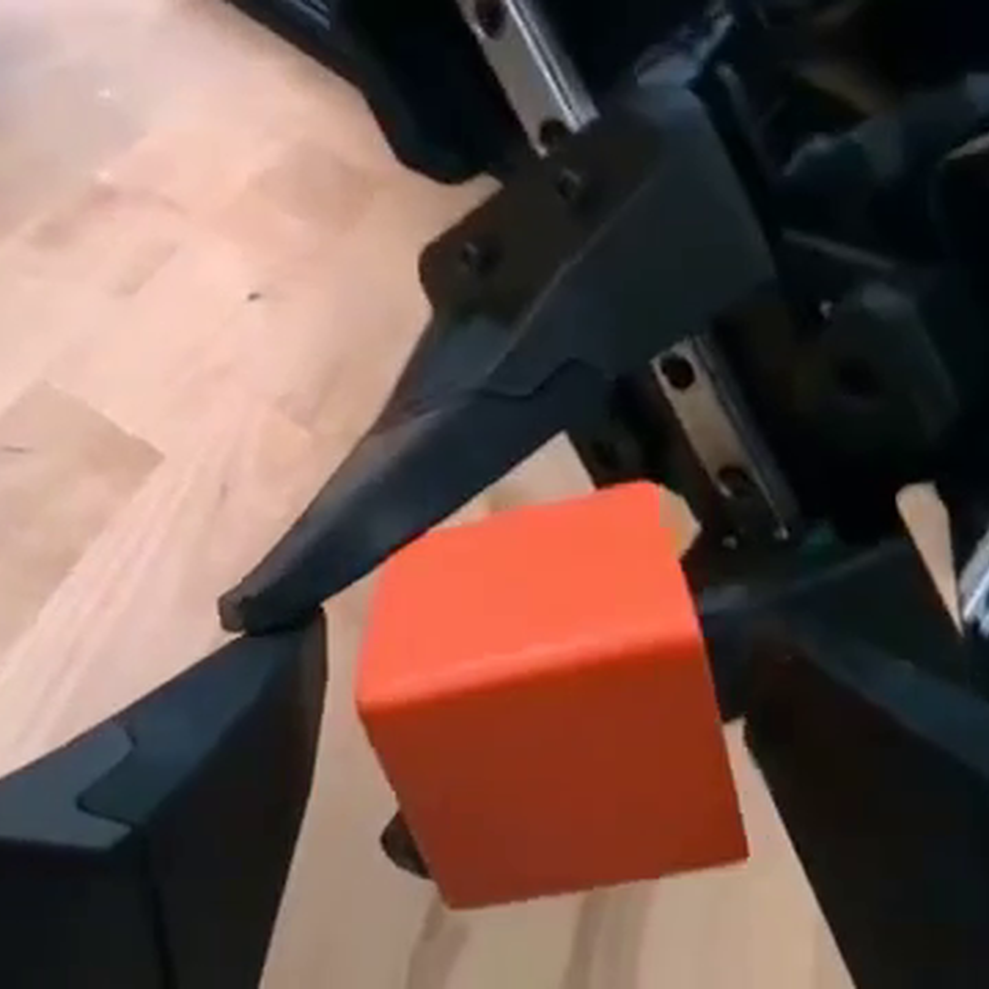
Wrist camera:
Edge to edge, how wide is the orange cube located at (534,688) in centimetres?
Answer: I'd estimate 3.3 cm.
